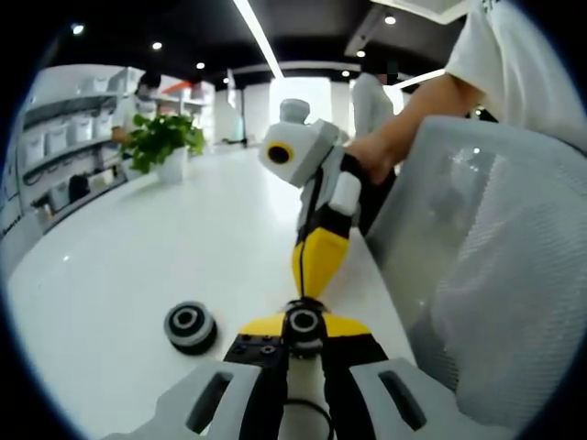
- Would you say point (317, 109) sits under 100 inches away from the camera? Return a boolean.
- False
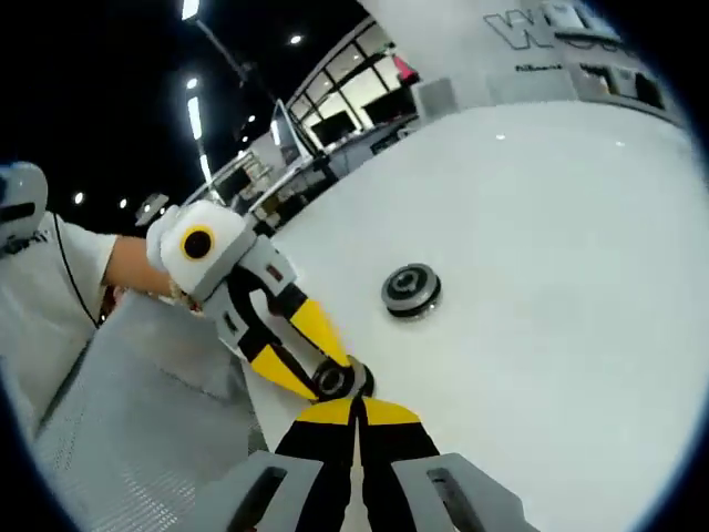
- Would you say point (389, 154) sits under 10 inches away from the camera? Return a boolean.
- False
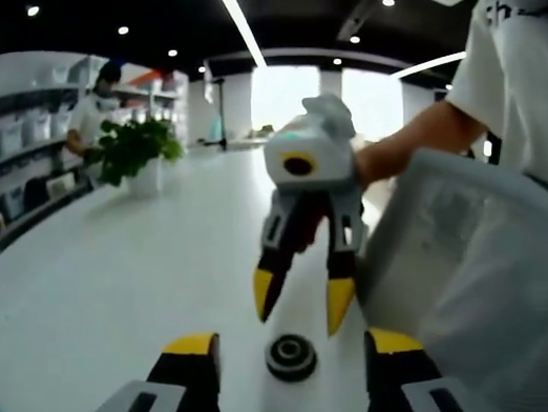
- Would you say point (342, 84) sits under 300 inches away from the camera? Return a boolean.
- True
